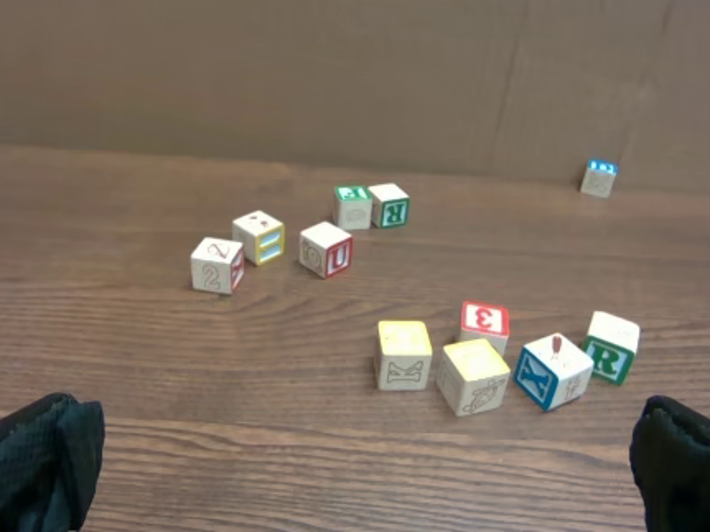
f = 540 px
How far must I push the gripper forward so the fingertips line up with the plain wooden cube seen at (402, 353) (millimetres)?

roughly 182 millimetres

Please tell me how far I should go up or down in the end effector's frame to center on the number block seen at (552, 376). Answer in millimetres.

137 millimetres down

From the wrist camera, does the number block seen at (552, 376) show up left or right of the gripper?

right

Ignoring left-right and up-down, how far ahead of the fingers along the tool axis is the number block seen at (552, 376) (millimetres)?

roughly 173 millimetres

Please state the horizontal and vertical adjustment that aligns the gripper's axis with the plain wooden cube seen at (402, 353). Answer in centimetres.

3.3 centimetres to the right, 12.7 centimetres down

